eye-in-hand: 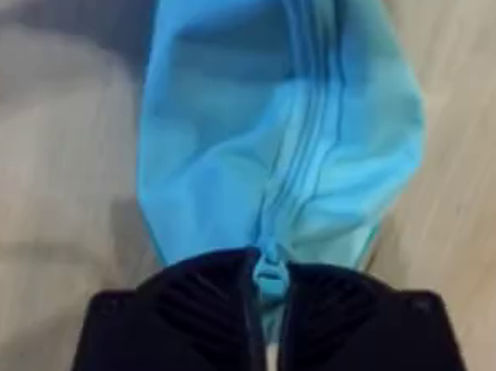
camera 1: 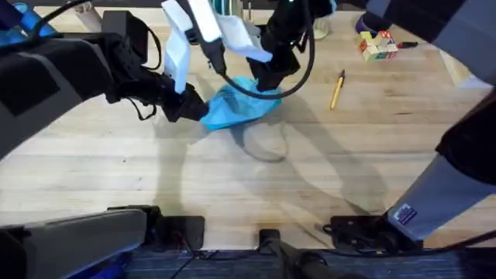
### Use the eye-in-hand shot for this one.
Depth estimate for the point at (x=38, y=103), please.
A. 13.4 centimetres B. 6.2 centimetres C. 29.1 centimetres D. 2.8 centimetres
C.

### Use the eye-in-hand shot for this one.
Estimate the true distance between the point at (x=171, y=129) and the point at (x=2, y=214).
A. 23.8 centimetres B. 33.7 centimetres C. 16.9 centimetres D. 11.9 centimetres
D.

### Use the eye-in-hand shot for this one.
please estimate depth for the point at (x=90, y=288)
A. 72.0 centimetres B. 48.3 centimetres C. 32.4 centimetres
C.

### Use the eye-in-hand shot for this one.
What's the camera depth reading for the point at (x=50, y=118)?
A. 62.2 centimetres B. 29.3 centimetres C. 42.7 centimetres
B.

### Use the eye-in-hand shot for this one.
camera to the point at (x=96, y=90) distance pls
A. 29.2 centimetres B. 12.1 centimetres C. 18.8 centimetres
A.

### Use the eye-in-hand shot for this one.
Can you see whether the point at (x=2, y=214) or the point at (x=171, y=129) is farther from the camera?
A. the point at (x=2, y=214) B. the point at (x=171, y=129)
A.

